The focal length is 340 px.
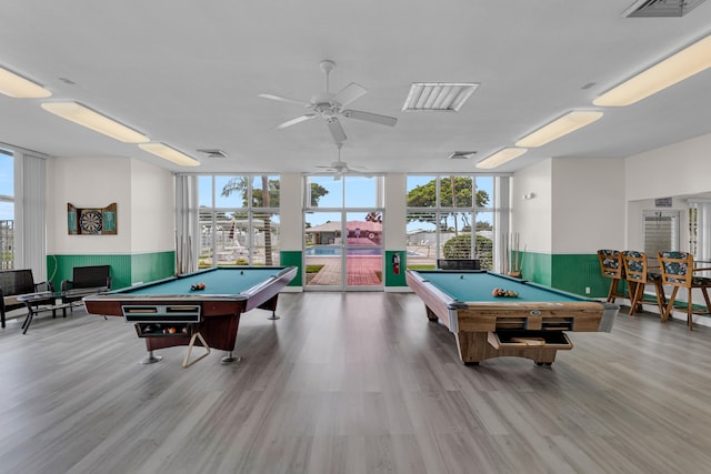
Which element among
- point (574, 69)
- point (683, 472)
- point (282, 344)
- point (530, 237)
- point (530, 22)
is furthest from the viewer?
point (530, 237)

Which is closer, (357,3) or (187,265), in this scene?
(357,3)

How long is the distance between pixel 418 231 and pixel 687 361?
5397mm

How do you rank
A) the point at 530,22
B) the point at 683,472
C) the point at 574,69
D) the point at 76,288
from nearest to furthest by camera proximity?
the point at 683,472 < the point at 530,22 < the point at 574,69 < the point at 76,288

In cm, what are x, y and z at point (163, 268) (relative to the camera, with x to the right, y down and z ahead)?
(-440, 71, 776)

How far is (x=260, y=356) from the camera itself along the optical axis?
377cm

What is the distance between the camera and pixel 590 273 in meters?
6.63

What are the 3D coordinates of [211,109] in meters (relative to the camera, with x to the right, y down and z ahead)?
(-1.75, -1.55, 4.11)

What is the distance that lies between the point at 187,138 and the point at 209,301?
10.9ft

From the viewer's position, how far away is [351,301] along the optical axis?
6930 millimetres

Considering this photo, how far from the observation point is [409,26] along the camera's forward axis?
248cm

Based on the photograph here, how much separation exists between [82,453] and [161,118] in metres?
3.80

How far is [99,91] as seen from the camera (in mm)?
3607

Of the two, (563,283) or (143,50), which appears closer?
(143,50)

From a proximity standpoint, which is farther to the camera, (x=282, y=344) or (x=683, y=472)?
(x=282, y=344)

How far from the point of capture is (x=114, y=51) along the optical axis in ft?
9.22

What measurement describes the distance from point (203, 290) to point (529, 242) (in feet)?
21.8

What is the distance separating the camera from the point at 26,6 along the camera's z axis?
224cm

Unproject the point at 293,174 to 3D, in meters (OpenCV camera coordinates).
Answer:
(-1.48, -1.50, 8.13)

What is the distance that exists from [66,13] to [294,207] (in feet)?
19.4

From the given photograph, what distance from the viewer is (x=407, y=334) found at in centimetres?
463

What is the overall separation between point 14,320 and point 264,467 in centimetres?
593

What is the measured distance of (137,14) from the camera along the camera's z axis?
7.68ft
